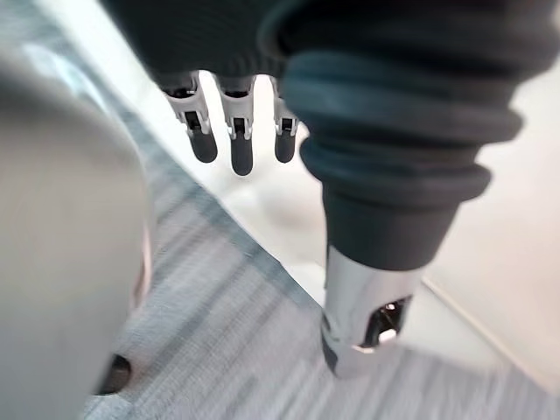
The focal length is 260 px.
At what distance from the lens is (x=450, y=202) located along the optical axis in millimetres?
61

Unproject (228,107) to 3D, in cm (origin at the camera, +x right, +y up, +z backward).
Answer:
(-2.8, 5.5, -13.2)

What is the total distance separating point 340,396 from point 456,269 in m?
0.57

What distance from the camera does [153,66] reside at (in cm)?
7.3

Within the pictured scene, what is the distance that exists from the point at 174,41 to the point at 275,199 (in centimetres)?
34.8

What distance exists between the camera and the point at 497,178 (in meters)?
0.32

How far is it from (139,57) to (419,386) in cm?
105.6

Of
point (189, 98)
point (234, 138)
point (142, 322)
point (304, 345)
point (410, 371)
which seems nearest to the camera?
point (189, 98)

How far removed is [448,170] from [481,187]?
0.045 ft

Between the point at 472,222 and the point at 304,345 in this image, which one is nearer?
the point at 472,222

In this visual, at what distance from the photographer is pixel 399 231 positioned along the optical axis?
0.07 metres

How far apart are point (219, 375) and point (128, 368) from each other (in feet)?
0.57

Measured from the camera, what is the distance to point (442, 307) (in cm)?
32.8

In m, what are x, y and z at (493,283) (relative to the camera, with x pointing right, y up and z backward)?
(0.213, -0.068, -0.270)

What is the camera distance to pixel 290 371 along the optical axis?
0.63 meters

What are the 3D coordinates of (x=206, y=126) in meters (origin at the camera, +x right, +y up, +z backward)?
(-0.041, 0.047, -0.137)

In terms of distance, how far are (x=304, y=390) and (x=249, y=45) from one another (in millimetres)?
744

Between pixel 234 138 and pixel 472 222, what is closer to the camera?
pixel 234 138

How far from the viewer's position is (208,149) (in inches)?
6.37

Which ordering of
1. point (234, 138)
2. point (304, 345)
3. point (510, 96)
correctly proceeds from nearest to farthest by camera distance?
point (510, 96)
point (234, 138)
point (304, 345)

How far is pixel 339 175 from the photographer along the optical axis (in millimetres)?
62

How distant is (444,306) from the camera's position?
0.33 m
